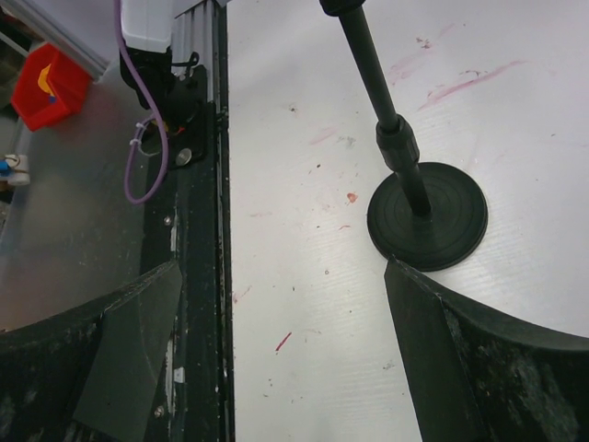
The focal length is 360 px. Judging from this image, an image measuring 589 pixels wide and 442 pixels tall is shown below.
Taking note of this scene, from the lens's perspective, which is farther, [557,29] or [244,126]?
[244,126]

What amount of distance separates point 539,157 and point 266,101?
0.34 metres

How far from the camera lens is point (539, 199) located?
312 mm

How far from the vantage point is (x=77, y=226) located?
601 millimetres

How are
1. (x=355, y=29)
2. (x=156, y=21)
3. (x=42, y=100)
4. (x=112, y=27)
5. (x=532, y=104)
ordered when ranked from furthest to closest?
(x=42, y=100) → (x=112, y=27) → (x=156, y=21) → (x=532, y=104) → (x=355, y=29)

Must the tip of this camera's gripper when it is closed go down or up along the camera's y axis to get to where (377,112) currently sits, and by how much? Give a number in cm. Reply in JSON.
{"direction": "up", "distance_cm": 8.6}

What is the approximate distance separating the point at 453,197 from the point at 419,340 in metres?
0.25

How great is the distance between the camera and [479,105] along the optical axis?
37.0 cm

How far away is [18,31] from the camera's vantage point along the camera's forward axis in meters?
2.09

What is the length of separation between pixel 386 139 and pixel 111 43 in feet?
2.52

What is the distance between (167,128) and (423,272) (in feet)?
1.43

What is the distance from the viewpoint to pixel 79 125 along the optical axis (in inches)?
28.89

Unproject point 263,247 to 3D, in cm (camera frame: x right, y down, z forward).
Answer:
(-3.9, 2.8, 42.0)

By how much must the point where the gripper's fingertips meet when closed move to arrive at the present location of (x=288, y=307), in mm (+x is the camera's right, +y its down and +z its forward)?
(-3, 68, 229)

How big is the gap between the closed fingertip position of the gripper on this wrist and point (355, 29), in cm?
11.3

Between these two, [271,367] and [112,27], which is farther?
[112,27]

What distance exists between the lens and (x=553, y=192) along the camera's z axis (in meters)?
0.31

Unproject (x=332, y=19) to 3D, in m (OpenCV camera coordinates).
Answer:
(0.052, -0.294, 0.520)

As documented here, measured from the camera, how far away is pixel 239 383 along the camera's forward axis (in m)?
0.37

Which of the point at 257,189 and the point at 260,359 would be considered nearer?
the point at 260,359

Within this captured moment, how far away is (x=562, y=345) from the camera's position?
2.42 inches

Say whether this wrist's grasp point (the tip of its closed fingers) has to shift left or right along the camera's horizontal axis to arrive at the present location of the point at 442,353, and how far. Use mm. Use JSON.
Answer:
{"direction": "right", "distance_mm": 44}

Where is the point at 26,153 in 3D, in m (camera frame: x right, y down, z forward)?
(-0.603, -0.155, 0.795)

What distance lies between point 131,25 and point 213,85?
17.7 cm

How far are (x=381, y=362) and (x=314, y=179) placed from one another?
21.2 centimetres

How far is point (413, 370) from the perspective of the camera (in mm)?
116

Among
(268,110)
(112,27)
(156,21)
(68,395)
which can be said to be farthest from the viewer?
(112,27)
